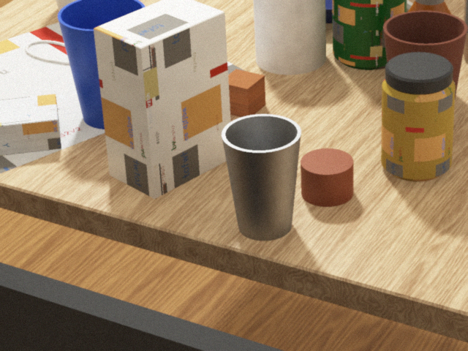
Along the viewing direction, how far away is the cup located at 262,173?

108.8 cm

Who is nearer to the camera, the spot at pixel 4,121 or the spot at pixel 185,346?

the spot at pixel 185,346

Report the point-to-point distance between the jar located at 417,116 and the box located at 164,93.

22.7 cm

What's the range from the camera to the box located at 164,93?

116.0 cm

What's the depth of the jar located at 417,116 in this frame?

116.3 cm

